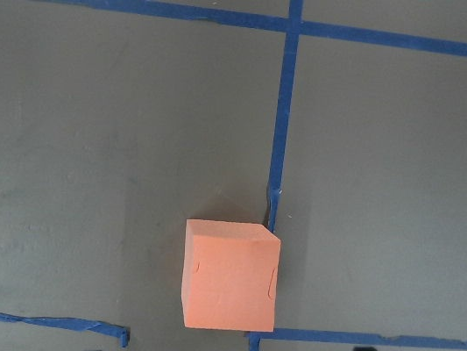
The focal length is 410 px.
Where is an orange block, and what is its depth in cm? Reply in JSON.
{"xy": [231, 258], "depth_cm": 26.3}
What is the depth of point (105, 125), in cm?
30.1
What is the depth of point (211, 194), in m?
0.314
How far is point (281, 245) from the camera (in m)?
0.325
